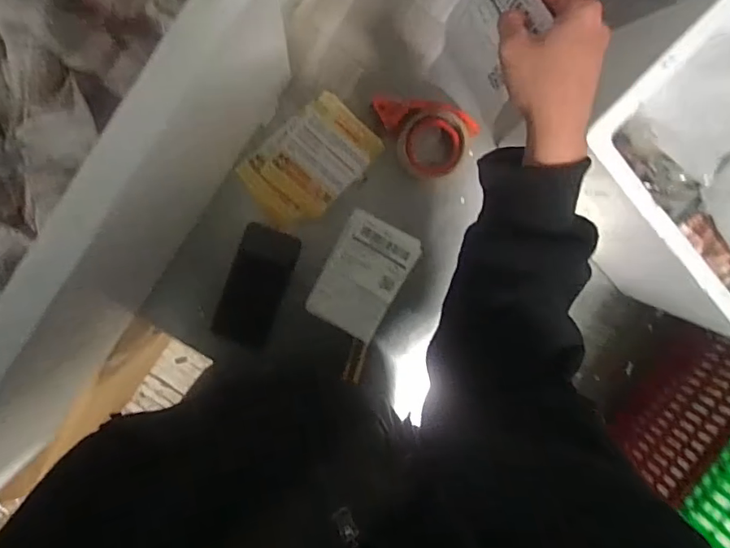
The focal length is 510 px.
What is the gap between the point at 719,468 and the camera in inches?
22.45

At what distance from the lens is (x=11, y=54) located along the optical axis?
17.81 inches

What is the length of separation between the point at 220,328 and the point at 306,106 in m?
0.319

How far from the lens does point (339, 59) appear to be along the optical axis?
2.181 feet

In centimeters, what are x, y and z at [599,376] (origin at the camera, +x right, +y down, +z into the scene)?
(35.7, 15.5, 77.2)

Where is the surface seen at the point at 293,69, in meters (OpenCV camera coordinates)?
(-0.092, -0.263, 0.653)

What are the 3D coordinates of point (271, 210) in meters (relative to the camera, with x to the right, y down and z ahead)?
(-0.127, -0.086, 0.686)

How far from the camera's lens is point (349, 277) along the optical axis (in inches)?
27.84

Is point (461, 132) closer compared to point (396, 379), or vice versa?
point (461, 132)

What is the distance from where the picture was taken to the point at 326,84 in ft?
2.192

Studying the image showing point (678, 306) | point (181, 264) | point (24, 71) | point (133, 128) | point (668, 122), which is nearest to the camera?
point (133, 128)

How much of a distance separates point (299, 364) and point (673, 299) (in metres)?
0.474

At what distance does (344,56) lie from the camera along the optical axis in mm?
666

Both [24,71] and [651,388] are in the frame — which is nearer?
[24,71]

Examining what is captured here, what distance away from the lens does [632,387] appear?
2.462 feet

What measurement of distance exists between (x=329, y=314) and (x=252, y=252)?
0.135m

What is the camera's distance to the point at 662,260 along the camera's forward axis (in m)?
0.533

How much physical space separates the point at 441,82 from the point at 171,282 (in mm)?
448

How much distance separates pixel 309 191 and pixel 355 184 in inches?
2.51

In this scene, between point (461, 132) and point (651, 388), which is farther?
point (651, 388)

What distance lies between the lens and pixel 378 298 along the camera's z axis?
706mm

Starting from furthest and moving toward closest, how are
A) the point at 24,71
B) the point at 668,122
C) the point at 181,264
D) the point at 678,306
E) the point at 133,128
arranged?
the point at 181,264 > the point at 678,306 > the point at 668,122 > the point at 24,71 > the point at 133,128

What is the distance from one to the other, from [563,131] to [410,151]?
11.82 inches
